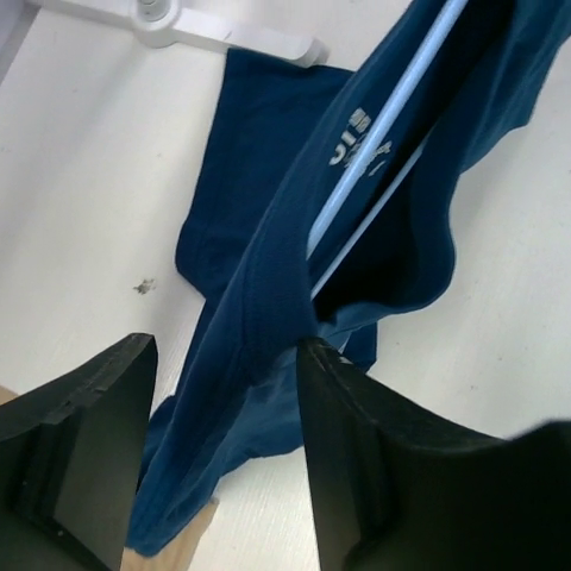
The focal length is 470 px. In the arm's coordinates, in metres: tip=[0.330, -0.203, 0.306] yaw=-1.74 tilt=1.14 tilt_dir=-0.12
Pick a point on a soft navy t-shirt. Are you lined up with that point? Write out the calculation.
Soft navy t-shirt: pixel (469, 88)
Where the gripper would land if lowered vertically: (224, 345)
Gap right in the image ≈ 0.088 m
Gap up in the image ≈ 0.094 m
Image right, in the arm's axes = (cos(yaw), sin(yaw)) = (cos(-1.74), sin(-1.74)) = (-0.168, -0.986)
Image up, in the arm's axes = (-sin(yaw), cos(yaw)) = (0.986, -0.168)
Move = gap right × image right + gap up × image up = 0.088 × (-0.168, -0.986) + 0.094 × (0.986, -0.168) = (0.078, -0.103) m
New position = tip + move = (0.330, -0.203) + (0.078, -0.103) = (0.408, -0.306) m
Distance to move = √(0.078² + (-0.103)²) = 0.129 m
Lined up (within 0.02 m)? 0.129 ≥ 0.02, so no
